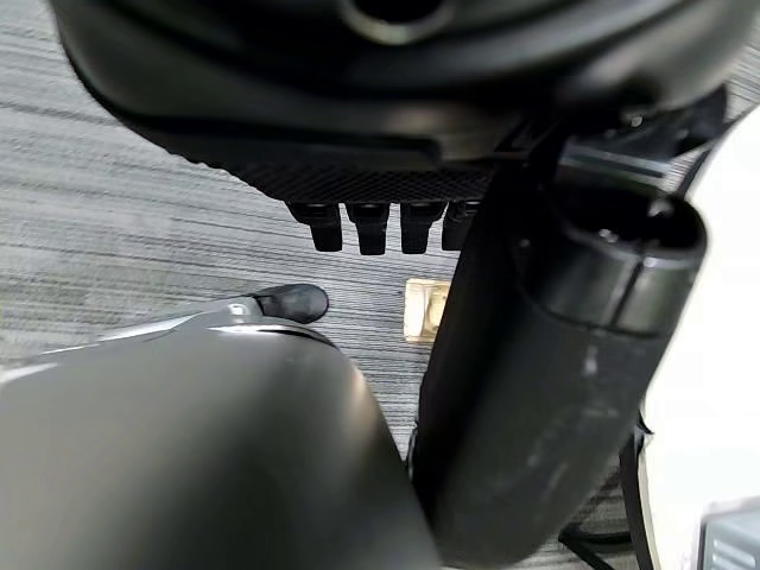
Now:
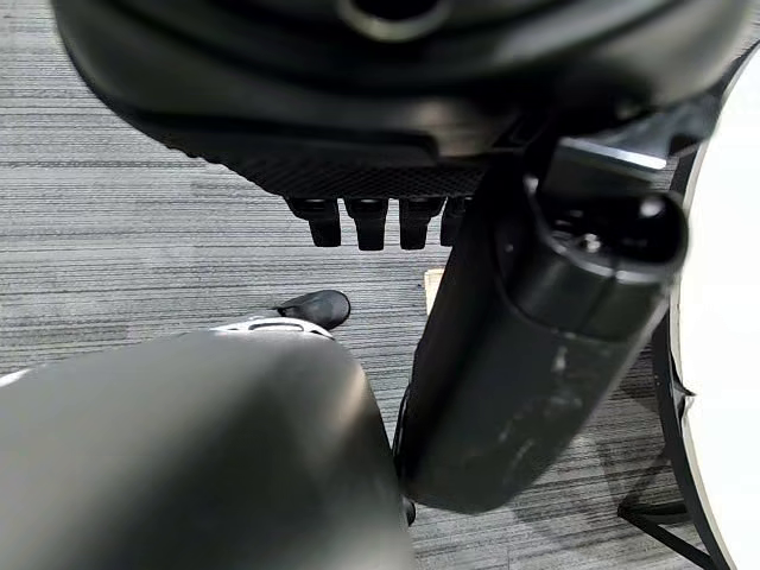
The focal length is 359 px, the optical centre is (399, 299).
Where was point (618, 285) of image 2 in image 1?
on the gripper
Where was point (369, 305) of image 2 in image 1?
[348, 306]
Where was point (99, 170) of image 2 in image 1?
[79, 123]
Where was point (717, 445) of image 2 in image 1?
[669, 484]
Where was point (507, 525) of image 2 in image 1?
hidden
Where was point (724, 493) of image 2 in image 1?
[670, 530]
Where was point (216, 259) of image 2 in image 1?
[194, 235]
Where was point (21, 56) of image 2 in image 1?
out of view
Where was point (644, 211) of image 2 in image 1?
on the gripper
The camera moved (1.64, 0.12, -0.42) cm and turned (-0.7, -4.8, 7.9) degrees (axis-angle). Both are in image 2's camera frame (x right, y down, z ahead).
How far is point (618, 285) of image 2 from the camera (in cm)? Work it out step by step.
In image 1: it moves with the camera, so can't triangulate
Depth by eye ≈ 4.2 cm
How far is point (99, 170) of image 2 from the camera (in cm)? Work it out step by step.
In image 1: (79, 123)
Lens distortion: small
Without the rotation = (79, 123) rotated by (0.7, 4.8, -7.9) degrees = (108, 171)
Shift in x = 108 − 99 = 9 px, too small to triangulate
Depth by eye ≈ 56.9 cm
